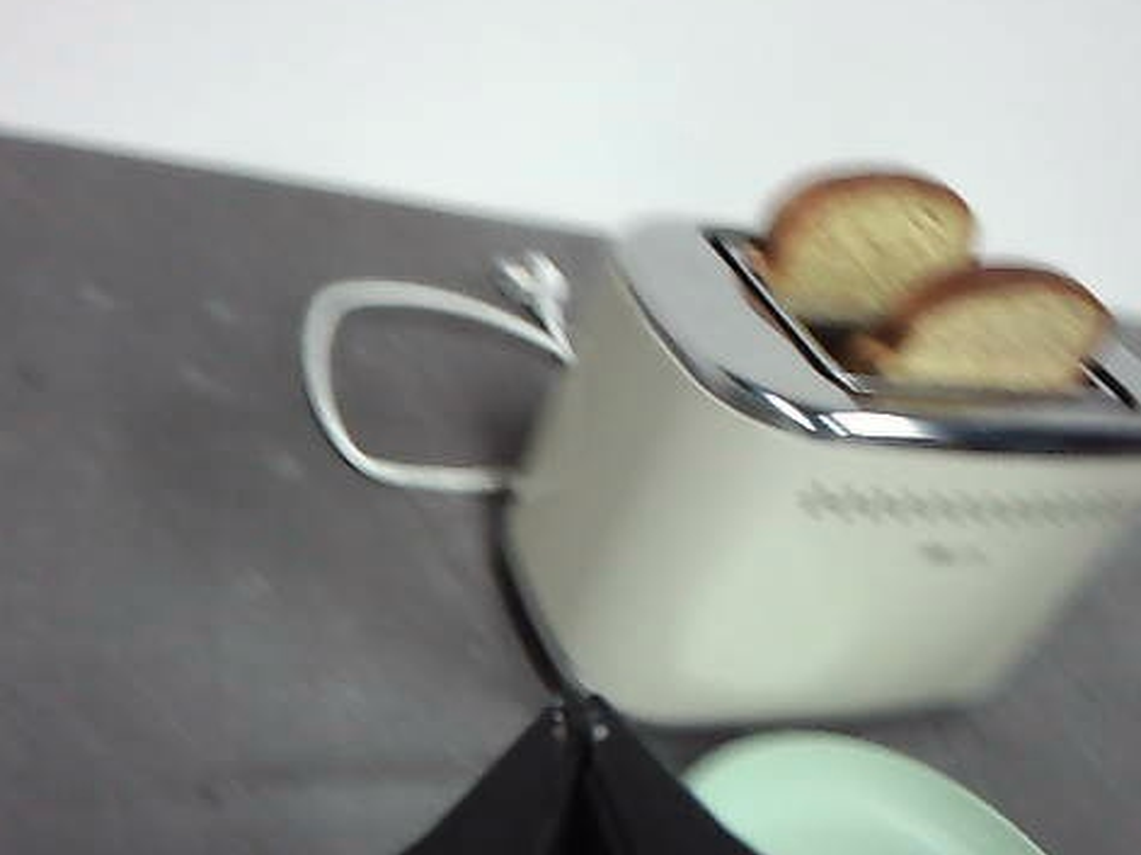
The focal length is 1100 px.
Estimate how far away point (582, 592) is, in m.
0.45
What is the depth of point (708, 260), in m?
0.43
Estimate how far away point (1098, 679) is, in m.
0.62
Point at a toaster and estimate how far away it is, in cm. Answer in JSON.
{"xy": [757, 531], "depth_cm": 38.9}
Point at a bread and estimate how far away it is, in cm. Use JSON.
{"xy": [853, 240], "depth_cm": 44.7}
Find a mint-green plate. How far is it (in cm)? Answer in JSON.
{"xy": [902, 848], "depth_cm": 46.4}
